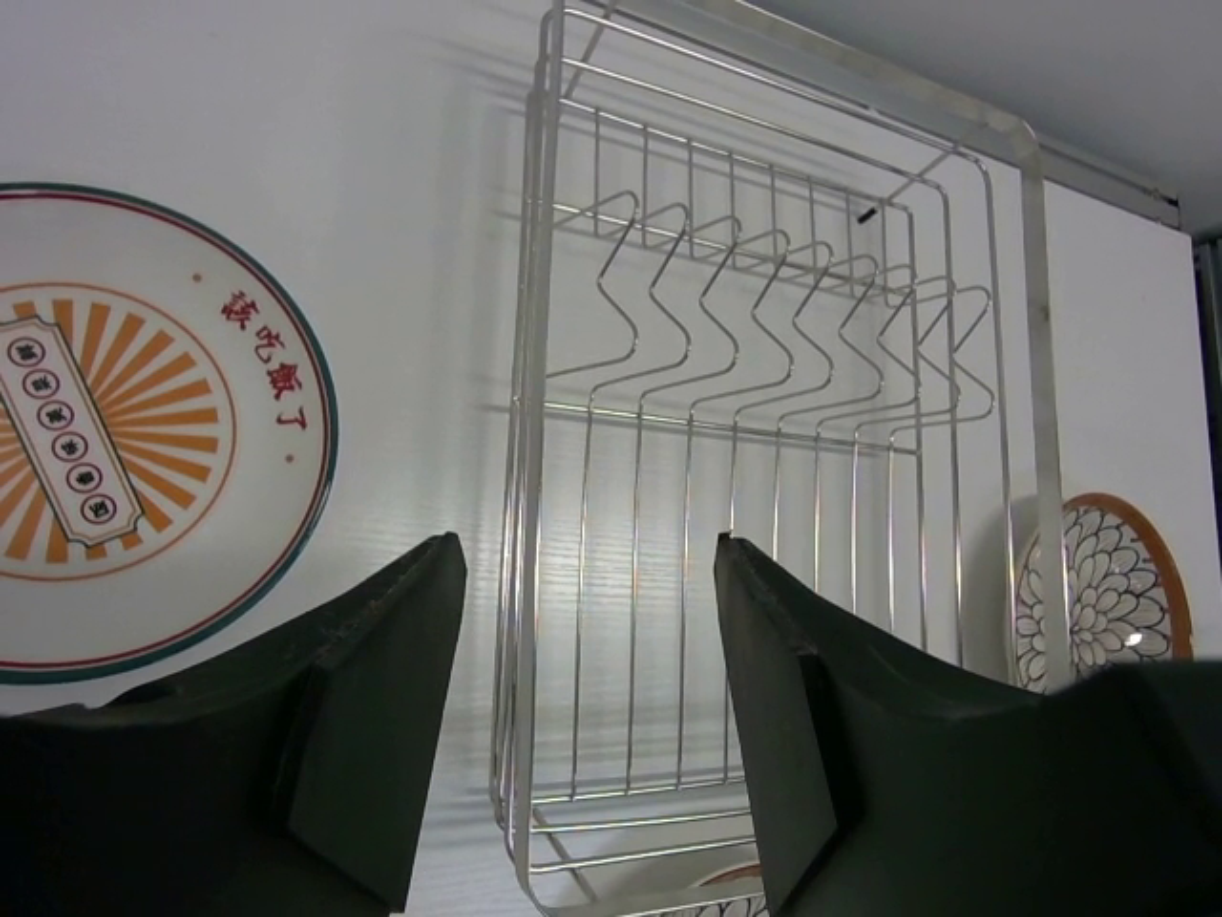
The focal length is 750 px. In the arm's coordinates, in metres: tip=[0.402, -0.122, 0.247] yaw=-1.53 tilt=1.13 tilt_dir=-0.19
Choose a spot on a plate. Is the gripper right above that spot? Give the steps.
Plate: pixel (167, 392)
Where the gripper would land: (384, 588)
Error right in the picture ~ -0.098 m
Error up in the picture ~ 0.083 m
Picture right, in the arm's axes = (cos(yaw), sin(yaw)) = (cos(-1.53), sin(-1.53)) = (0.041, -0.999)
Picture up, in the arm's axes = (-sin(yaw), cos(yaw)) = (0.999, 0.041)
Move = error right * picture right + error up * picture up = -0.098 * (0.041, -0.999) + 0.083 * (0.999, 0.041) = (0.079, 0.101) m
Target = tip + move = (0.402, -0.122) + (0.079, 0.101) = (0.481, -0.021) m
Length of the move = sqrt(0.079**2 + 0.101**2) = 0.128 m
Lined up (within 0.02 m)? 0.128 >= 0.02, so no
